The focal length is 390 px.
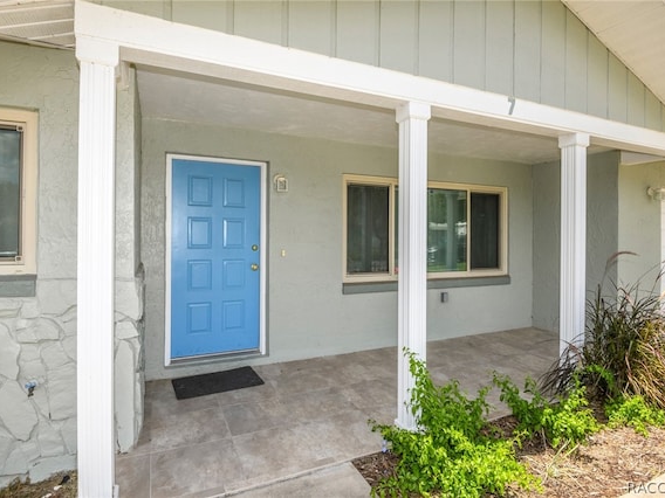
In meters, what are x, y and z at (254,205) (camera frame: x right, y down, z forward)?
(-0.81, -0.46, 4.18)

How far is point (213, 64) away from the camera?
2096 mm

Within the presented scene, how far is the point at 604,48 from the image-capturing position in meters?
3.43

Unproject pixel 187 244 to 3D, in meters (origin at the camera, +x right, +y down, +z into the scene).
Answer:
(-1.41, -0.04, 3.90)

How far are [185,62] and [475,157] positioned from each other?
431 cm

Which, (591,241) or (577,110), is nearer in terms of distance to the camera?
(577,110)

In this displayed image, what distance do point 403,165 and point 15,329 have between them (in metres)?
2.53

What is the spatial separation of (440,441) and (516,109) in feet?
7.87

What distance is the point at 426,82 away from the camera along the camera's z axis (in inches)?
103

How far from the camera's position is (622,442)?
2528 mm

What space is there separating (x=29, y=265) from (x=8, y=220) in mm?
290

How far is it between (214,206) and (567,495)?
3.56 metres

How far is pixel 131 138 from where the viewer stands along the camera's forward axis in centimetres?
251

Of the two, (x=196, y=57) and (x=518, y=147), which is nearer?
(x=196, y=57)

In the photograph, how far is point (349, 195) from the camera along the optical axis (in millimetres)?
4726

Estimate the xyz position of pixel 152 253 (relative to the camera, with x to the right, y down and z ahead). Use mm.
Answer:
(-1686, 38, 3764)

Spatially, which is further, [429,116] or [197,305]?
[197,305]

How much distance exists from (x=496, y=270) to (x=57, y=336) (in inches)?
207

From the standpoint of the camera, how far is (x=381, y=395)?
3389 mm

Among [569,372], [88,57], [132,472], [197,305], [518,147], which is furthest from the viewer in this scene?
[518,147]

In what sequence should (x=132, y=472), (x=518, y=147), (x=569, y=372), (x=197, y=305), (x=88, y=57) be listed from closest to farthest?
(x=88, y=57) < (x=132, y=472) < (x=569, y=372) < (x=197, y=305) < (x=518, y=147)

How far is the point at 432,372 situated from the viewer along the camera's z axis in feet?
13.1

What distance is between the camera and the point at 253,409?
10.3ft
